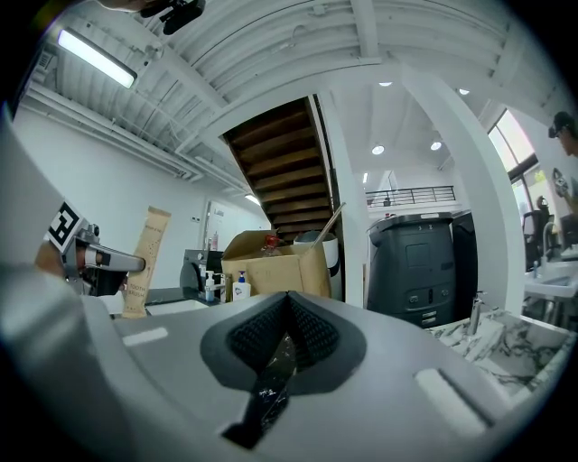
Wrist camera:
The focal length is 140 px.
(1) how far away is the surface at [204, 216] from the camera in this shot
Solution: around 2.64 metres
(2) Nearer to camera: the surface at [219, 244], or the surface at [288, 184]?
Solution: the surface at [288, 184]
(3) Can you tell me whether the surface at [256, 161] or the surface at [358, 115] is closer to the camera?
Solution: the surface at [256, 161]
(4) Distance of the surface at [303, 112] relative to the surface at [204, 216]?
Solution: around 2.64 metres
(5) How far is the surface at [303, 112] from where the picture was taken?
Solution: around 1.29 metres
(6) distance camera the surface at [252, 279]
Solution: around 0.63 metres
